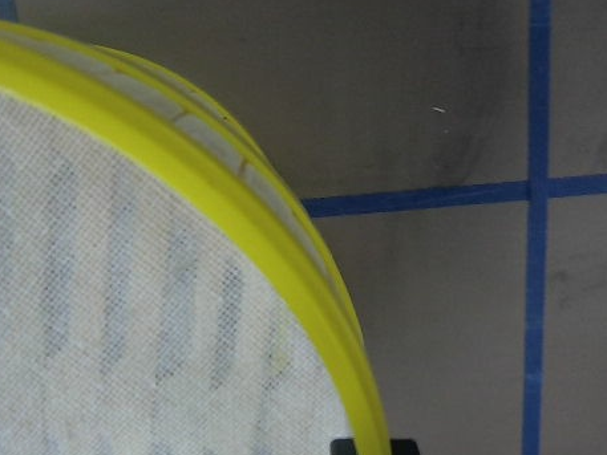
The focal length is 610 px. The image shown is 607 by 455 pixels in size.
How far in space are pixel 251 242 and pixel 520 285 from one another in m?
0.232

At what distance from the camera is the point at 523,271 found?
309 millimetres

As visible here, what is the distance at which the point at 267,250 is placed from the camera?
11.6 cm

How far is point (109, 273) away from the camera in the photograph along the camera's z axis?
15.2 cm

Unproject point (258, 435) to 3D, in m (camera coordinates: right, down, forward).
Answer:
(-0.012, 0.056, 0.164)

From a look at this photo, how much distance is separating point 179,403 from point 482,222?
19.3 cm

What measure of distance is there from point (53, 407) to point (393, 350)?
0.196 m

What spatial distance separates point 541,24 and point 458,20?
3.8 centimetres

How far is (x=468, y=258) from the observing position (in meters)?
0.308

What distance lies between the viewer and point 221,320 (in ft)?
0.510

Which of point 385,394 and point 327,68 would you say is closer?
point 327,68

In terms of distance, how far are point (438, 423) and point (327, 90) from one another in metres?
0.188

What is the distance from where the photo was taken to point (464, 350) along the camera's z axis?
321 mm

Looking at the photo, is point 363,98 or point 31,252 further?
point 363,98

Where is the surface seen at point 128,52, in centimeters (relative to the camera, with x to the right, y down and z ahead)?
(-8.1, -8.1, 29.0)

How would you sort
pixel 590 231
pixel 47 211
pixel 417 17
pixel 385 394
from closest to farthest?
1. pixel 47 211
2. pixel 417 17
3. pixel 590 231
4. pixel 385 394

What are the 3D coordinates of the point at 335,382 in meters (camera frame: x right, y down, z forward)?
(0.007, 0.032, 0.126)

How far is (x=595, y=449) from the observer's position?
332 mm

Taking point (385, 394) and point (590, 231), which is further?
point (385, 394)

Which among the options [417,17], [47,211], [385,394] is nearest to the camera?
[47,211]

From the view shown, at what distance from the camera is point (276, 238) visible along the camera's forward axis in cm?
11.7

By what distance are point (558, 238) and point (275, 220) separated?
228 millimetres

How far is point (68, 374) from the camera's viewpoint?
0.161 meters
